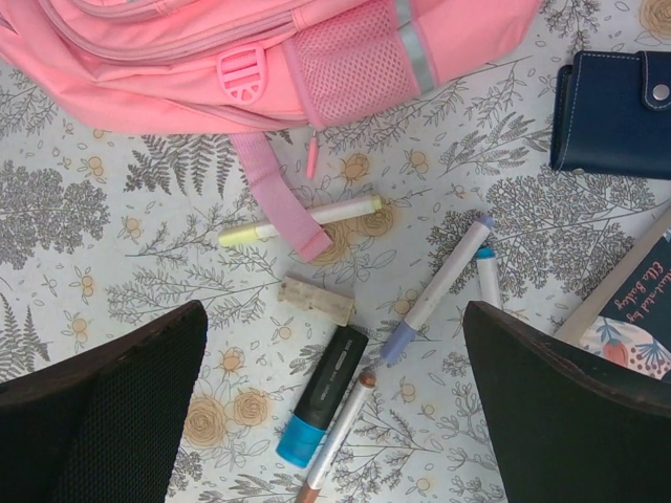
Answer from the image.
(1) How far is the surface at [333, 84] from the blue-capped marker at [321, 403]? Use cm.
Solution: 21.9 centimetres
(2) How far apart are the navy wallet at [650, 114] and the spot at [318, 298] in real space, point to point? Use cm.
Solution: 24.7 centimetres
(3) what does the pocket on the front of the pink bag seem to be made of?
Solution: it seems to be made of pink mesh fabric.
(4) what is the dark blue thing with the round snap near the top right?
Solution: it looks like a wallet.
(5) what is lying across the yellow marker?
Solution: a pink strap from the bag is lying across it.
